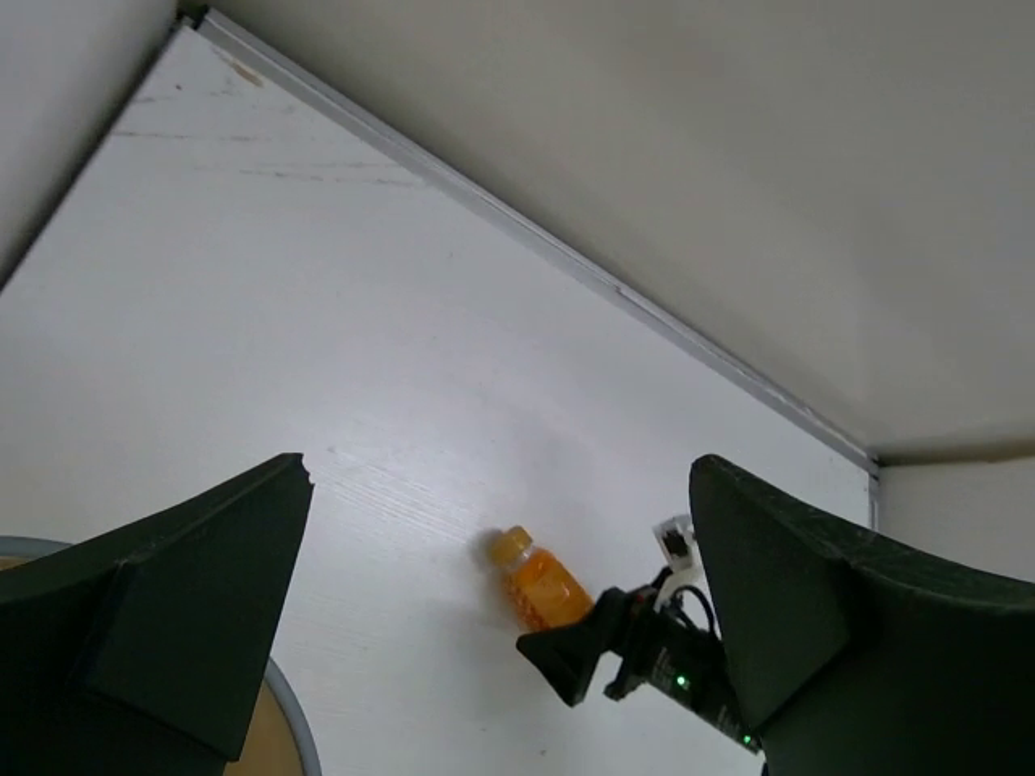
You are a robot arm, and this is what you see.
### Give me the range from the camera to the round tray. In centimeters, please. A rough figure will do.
21cm.

